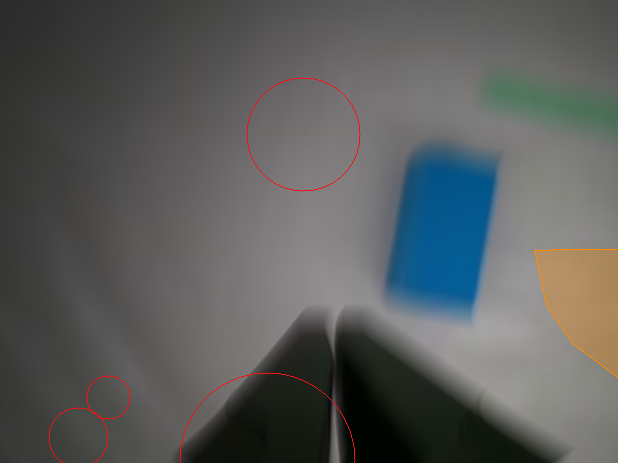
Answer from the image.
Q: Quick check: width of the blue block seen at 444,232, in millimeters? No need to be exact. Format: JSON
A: {"result_mm": 48}
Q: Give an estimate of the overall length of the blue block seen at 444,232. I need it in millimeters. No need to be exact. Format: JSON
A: {"result_mm": 79}
